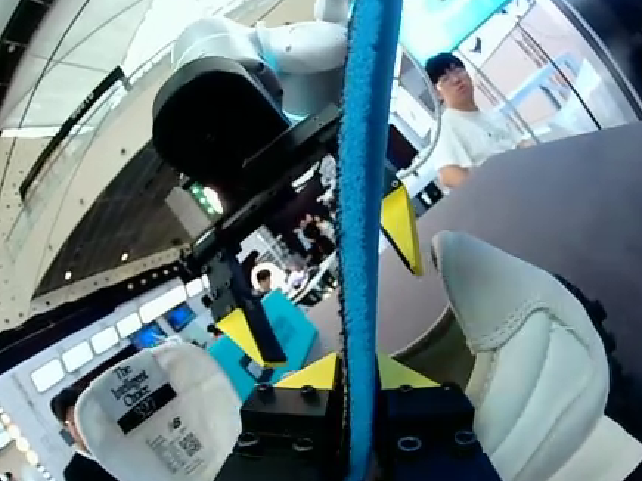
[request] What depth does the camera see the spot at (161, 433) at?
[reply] About 11.7 cm
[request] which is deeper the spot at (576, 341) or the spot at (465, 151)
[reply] The spot at (465, 151)
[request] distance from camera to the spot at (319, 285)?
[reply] About 218.6 cm
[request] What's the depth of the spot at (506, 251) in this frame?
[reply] About 30.8 cm
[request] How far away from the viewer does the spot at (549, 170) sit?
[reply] About 36.7 cm
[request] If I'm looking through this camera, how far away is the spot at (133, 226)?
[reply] About 615.0 cm
